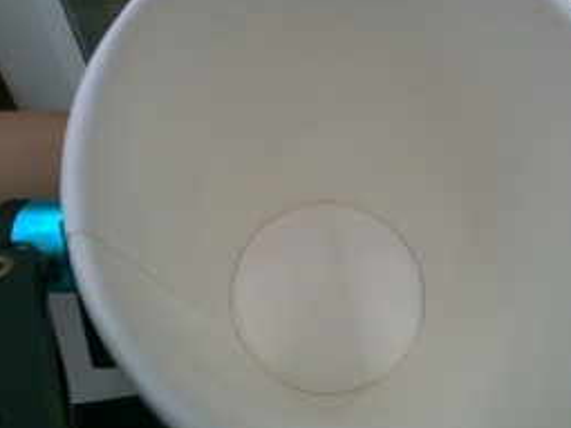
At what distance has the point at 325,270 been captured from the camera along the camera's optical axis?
110 millimetres

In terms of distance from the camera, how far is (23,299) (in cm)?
6.3

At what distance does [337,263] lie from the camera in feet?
0.358

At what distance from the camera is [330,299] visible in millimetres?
111

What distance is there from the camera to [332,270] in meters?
0.110

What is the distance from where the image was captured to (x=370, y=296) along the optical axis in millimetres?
109

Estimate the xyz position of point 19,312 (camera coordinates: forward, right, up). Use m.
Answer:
(0.061, -0.033, -0.012)

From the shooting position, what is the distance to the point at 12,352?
0.182 ft

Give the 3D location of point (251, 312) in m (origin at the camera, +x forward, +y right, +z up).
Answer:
(0.112, -0.008, -0.022)

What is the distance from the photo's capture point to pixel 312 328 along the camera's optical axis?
11.1 cm

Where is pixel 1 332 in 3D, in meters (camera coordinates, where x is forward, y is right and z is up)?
(0.058, -0.033, -0.014)

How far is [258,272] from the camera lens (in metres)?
0.111
